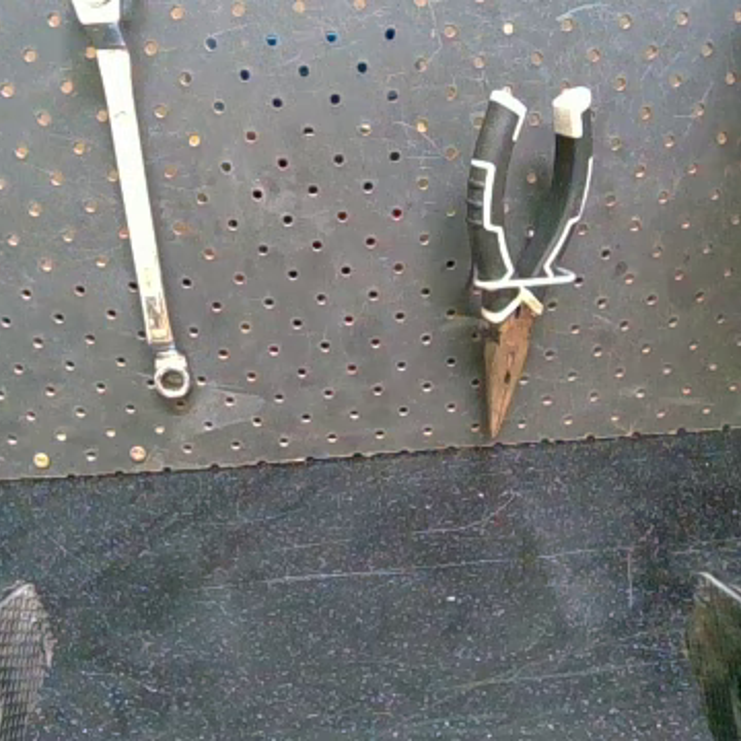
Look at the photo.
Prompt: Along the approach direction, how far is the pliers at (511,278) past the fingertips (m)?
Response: Roughly 0.228 metres

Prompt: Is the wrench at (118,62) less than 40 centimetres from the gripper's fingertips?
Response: Yep

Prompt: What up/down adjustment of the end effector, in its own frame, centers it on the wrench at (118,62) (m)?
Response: 0.066 metres up

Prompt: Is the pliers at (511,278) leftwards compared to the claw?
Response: Nope

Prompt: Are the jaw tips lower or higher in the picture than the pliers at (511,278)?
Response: Lower

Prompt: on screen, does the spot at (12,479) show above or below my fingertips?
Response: Above

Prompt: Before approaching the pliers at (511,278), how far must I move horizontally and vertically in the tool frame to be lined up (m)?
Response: 0.060 metres right; 0.024 metres down

